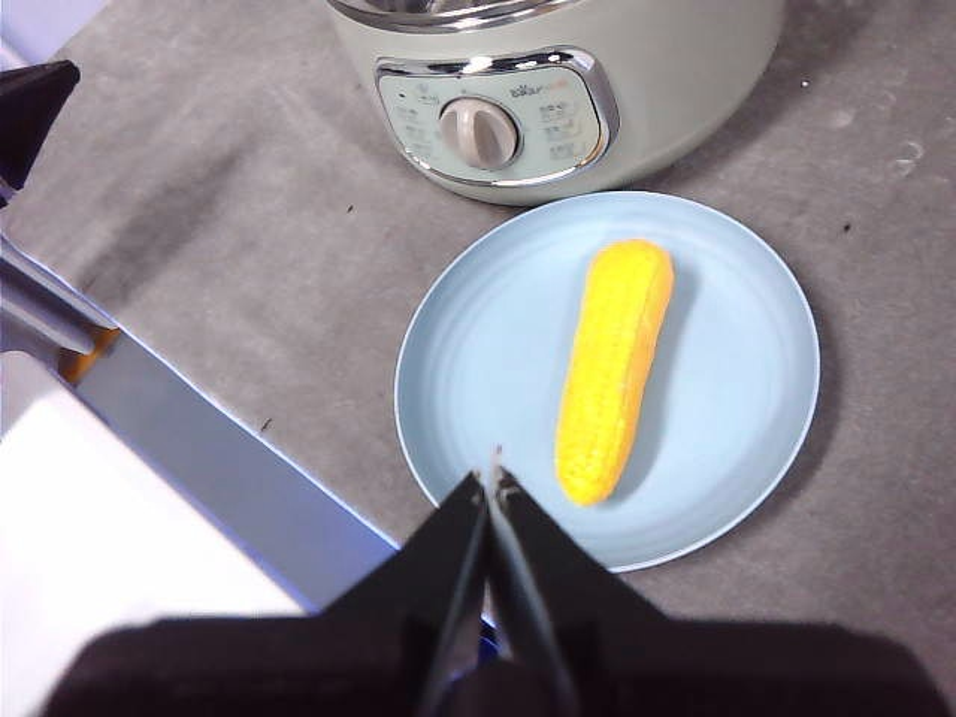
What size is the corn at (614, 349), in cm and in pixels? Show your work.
True size ≈ 12.9 cm
Edge pixels: (581, 504), (638, 240)
Size in the image = √((638 − 581)² + (504 − 240)²) = 270 px
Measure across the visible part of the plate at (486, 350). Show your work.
True size ≈ 19.9 cm
Edge pixels: (425, 300), (803, 442)
Size in the image = √((803 − 425)² + (442 − 300)²) = 404 px
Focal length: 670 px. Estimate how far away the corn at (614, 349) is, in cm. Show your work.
Distance = focal length × true size ÷ size in the image = 670 × 12.9 ÷ 270 = 32.0 cm
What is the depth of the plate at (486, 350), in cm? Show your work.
Distance = focal length × true size ÷ size in the image = 670 × 19.9 ÷ 404 = 33.0 cm
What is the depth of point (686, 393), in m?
0.318
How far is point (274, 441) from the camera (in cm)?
38.3
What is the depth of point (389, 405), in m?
0.371
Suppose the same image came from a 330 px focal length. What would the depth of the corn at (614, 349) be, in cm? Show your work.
Distance = focal length × true size ÷ size in the image = 330 × 12.9 ÷ 270 = 15.8 cm
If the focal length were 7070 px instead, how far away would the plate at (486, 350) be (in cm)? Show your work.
Distance = focal length × true size ÷ size in the image = 7070 × 19.9 ÷ 404 = 348.2 cm
